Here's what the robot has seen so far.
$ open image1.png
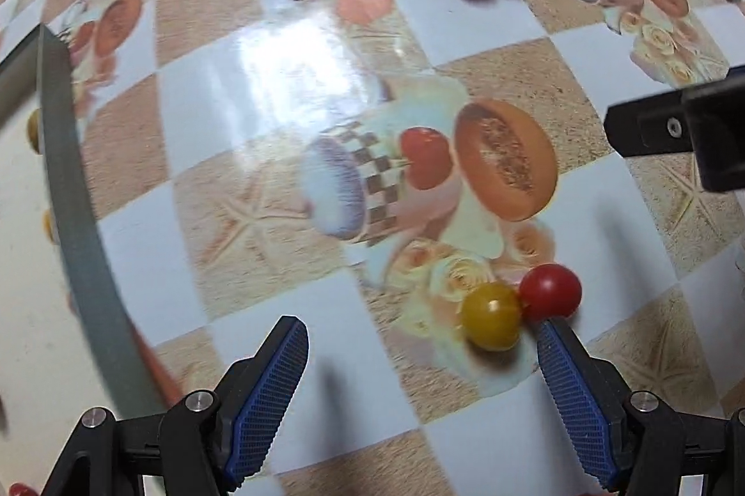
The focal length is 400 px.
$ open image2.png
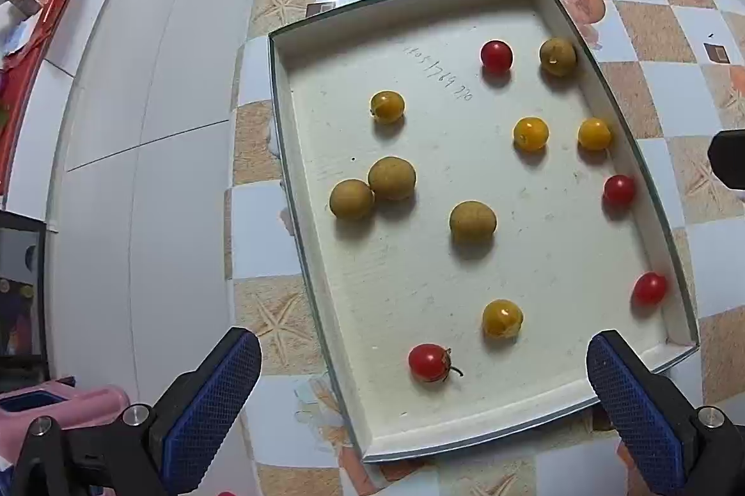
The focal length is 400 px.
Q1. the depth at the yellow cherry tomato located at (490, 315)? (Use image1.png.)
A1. It's about 13 centimeters away.

